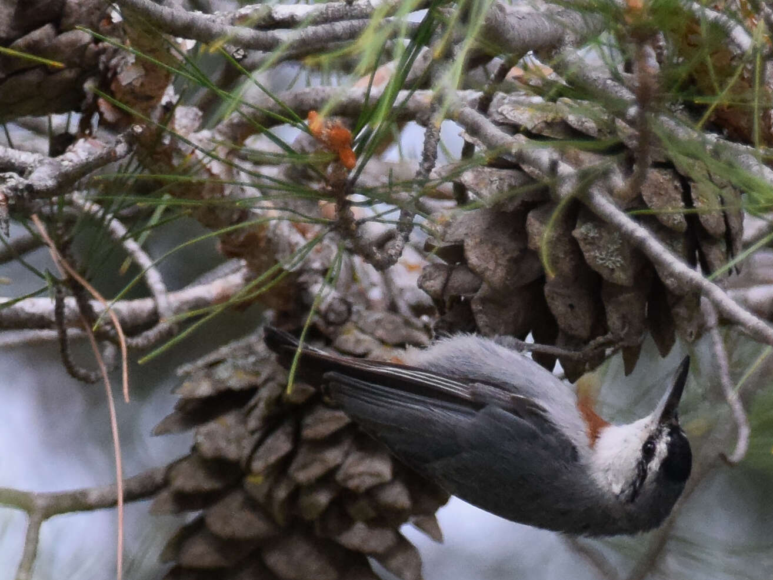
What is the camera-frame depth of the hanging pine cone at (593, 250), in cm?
444.6
